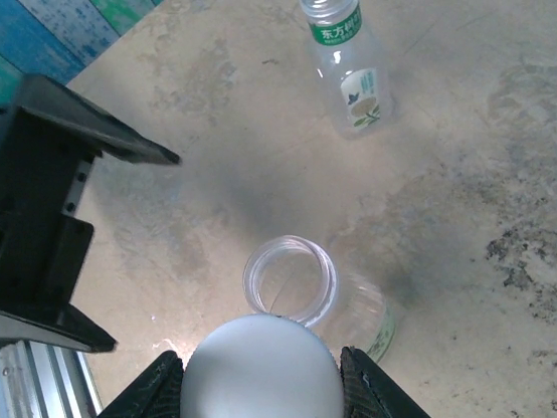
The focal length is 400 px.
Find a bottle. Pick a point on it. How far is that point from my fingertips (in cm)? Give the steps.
Where the fingertips would meet: pixel (262, 371), depth ~ 9.6 cm
Bottle: pixel (347, 53), depth ~ 30.8 cm
Forward = object depth - fingertip depth = 30.8 - 9.6 = 21.2 cm
Right of the fingertips ~ 7.0 cm
Down from the fingertips ~ -17.7 cm
Total distance = sqrt(forward**2 + right**2 + down**2) = sqrt(21.2**2 + 7.0**2 + (-17.7)**2) = 28.5 cm
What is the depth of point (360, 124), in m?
0.378
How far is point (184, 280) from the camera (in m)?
0.416
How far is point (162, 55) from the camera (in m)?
0.563
